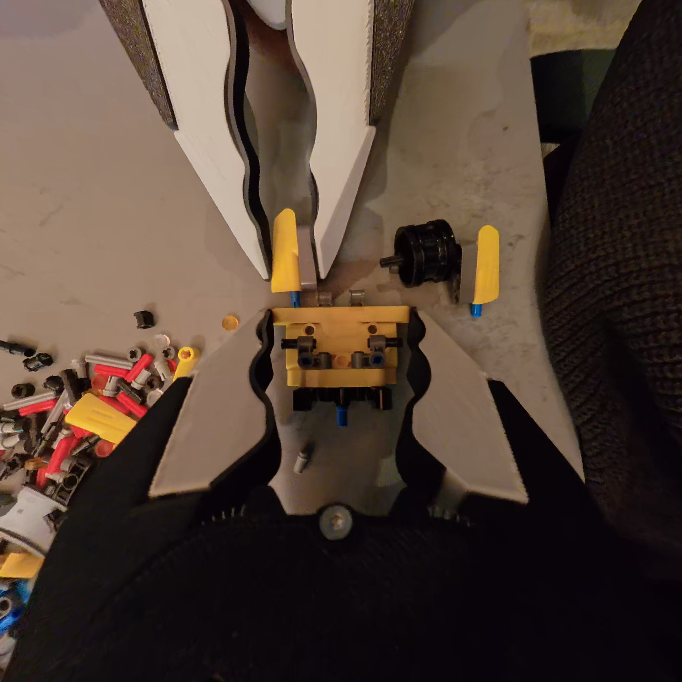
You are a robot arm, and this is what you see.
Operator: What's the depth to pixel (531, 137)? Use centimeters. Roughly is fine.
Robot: approx. 17 centimeters
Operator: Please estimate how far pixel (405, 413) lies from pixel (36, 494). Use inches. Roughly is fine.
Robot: approx. 7 inches
